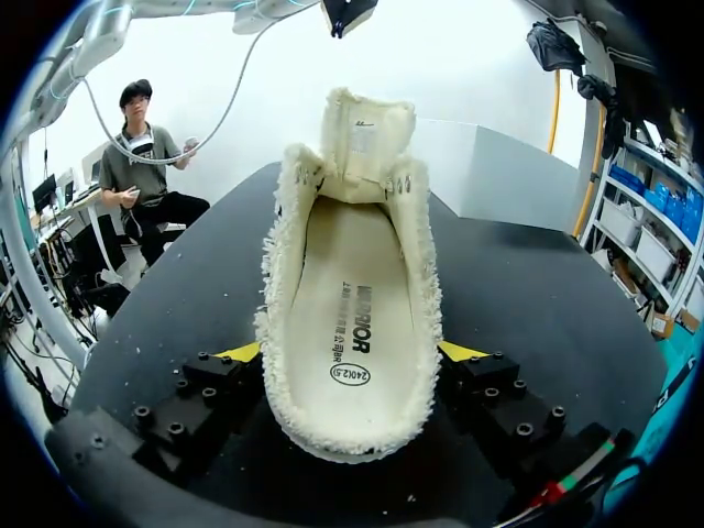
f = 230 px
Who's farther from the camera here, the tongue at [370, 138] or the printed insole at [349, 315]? The tongue
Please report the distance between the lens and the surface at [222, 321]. 13.8 centimetres
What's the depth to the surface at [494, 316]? 15.7 centimetres
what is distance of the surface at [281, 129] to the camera 125.1 centimetres
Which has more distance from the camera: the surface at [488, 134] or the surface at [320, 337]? The surface at [488, 134]
